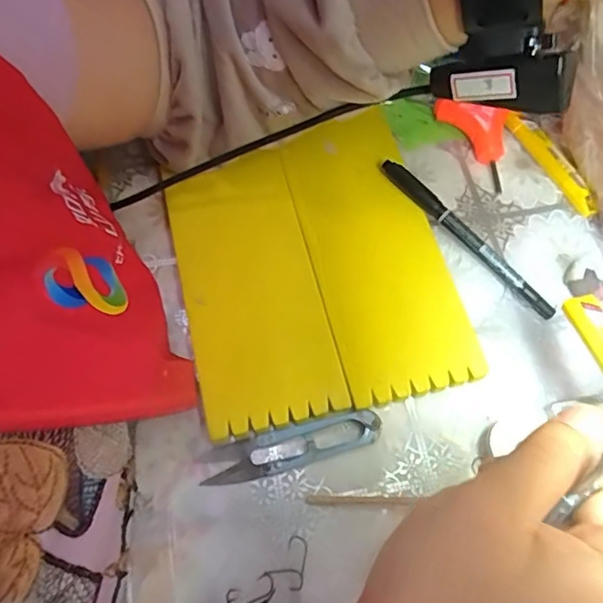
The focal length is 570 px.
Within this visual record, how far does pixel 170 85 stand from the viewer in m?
0.327

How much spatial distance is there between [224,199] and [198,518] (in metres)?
0.195

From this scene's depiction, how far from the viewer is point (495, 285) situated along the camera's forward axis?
361mm

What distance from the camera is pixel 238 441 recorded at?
31.6cm

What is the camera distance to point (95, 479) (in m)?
0.261

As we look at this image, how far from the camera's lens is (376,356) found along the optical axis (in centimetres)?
32.4

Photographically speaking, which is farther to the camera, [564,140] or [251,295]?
[564,140]

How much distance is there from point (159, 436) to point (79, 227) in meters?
0.122

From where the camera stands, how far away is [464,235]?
360 mm

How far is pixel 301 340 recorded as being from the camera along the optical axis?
12.94 inches

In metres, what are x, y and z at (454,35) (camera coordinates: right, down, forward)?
(0.078, -0.135, 0.288)

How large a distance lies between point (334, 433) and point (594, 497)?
14.5 cm

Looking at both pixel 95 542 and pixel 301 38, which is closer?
pixel 95 542

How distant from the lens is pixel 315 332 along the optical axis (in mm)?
331

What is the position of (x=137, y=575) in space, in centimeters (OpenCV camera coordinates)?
(-8.3, 13.9, 28.8)

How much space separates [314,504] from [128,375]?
0.122m

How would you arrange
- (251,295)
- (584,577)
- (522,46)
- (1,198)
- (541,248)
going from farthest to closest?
1. (541,248)
2. (251,295)
3. (522,46)
4. (1,198)
5. (584,577)

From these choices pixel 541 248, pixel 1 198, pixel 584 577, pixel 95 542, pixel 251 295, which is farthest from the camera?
pixel 541 248

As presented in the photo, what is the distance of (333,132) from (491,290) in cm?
15.3

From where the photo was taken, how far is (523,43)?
286 mm

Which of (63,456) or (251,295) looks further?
(251,295)

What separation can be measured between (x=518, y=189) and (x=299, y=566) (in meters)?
0.284

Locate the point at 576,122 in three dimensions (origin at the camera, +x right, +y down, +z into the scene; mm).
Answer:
(171, -111, 352)
